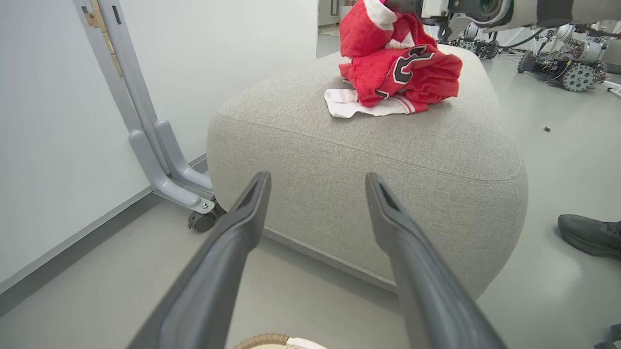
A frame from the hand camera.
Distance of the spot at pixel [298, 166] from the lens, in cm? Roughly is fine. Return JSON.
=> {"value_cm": 37}
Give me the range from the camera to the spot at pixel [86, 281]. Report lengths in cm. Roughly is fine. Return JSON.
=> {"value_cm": 48}
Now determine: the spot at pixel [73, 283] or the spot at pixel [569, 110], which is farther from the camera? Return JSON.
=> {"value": "spot at pixel [569, 110]"}
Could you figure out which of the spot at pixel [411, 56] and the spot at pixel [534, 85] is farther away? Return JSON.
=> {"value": "spot at pixel [534, 85]"}
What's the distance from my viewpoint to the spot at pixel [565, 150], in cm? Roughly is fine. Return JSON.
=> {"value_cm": 103}
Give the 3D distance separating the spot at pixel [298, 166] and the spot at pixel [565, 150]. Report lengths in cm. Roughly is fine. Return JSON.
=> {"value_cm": 135}
